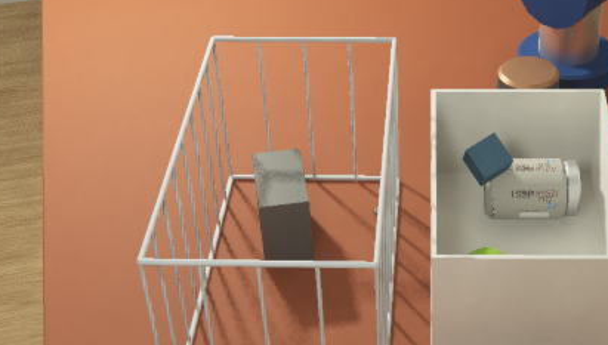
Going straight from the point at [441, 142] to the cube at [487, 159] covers 13 cm.
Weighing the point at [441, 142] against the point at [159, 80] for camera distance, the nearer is the point at [441, 142].
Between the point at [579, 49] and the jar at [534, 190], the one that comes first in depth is the jar at [534, 190].
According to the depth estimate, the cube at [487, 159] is 123 cm from the camera.
